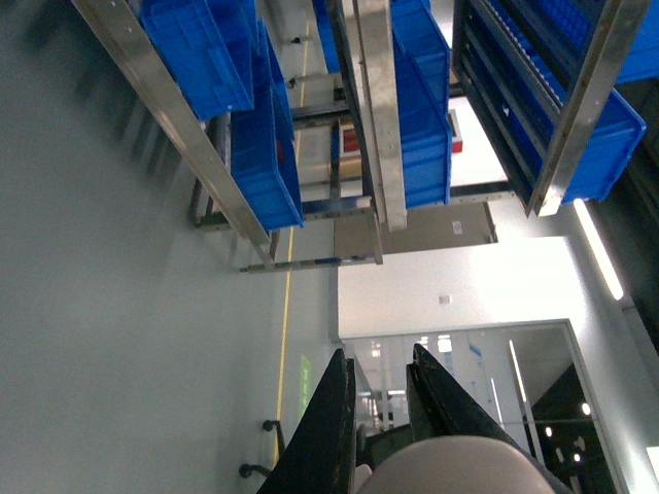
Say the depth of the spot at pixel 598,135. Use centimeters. 126.1 cm or so.
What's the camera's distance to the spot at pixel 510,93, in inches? That's 63.1 in.
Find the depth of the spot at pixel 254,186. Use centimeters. That's 145.9 cm.
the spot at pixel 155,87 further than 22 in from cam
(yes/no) Yes.
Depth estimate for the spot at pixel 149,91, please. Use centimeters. Depth: 105.8 cm.
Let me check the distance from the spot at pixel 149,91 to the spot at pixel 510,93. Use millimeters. Estimated: 1298 mm.
